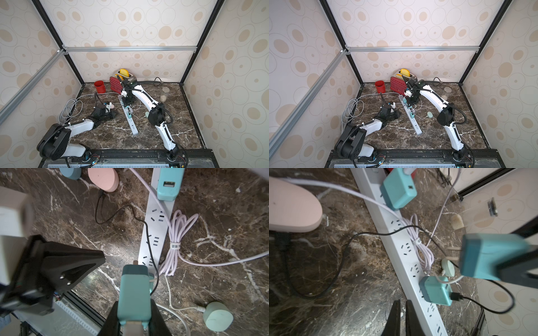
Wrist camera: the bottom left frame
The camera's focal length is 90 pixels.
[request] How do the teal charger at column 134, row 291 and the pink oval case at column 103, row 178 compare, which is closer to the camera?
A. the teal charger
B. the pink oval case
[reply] A.
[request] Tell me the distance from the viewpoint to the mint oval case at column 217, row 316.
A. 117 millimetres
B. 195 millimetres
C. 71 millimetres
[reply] B.
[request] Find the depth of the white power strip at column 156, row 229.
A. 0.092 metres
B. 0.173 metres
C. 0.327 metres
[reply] B.
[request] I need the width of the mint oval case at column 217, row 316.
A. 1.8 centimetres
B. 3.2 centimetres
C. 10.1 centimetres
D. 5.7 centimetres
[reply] D.
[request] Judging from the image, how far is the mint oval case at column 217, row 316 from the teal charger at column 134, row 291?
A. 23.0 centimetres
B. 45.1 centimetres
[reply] A.
